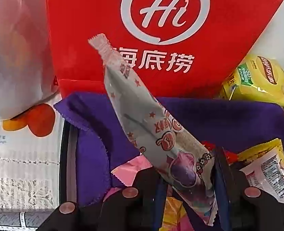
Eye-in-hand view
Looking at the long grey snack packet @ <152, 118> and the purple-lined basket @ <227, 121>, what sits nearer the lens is the long grey snack packet.
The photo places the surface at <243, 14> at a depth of 17cm.
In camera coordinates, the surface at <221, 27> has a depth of 19cm.
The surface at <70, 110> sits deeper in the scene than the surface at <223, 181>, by 15cm.
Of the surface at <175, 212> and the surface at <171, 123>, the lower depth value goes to the surface at <171, 123>.
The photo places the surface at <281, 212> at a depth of 5cm.
